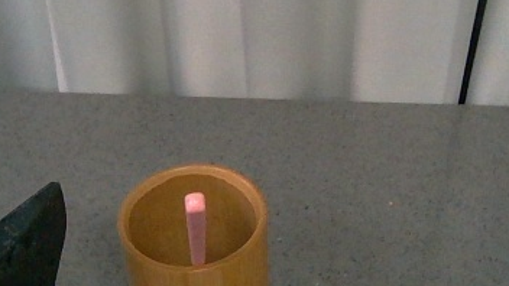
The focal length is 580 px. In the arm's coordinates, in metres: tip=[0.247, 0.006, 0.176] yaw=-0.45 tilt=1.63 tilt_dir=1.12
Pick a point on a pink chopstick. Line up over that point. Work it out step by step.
Pink chopstick: at (194, 201)
Where the gripper would land: below the image
Error right in the image ≈ -0.028 m
Error up in the image ≈ 0.081 m
Image right, in the arm's axes = (cos(yaw), sin(yaw)) = (cos(-0.45), sin(-0.45)) = (0.900, -0.435)
Image up, in the arm's axes = (-sin(yaw), cos(yaw)) = (0.435, 0.900)
Move = error right × image right + error up × image up = -0.028 × (0.900, -0.435) + 0.081 × (0.435, 0.900) = (0.010, 0.085) m
Target = tip + move = (0.247, 0.006) + (0.010, 0.085) = (0.257, 0.091) m
Distance to move = √(0.010² + 0.085²) = 0.086 m
Lined up already (within 0.02 m)? 0.086 ≥ 0.02, so no
